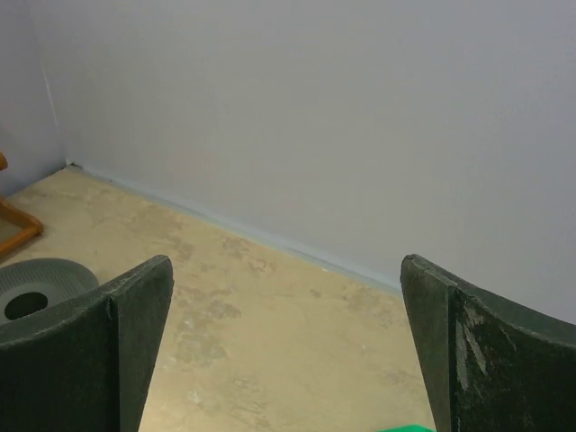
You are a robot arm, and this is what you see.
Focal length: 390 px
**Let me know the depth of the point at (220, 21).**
The point at (220, 21) sits 26.0in from the camera.

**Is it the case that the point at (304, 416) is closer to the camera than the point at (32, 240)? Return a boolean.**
true

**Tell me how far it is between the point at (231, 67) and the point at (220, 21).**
The point at (231, 67) and the point at (220, 21) are 3.0in apart.

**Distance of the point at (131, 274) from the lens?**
From the lens, the point at (131, 274) is about 4.8in away.

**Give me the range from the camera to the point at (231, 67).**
The estimated depth of the point at (231, 67) from the camera is 27.5in.

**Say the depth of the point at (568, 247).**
The depth of the point at (568, 247) is 24.4in.

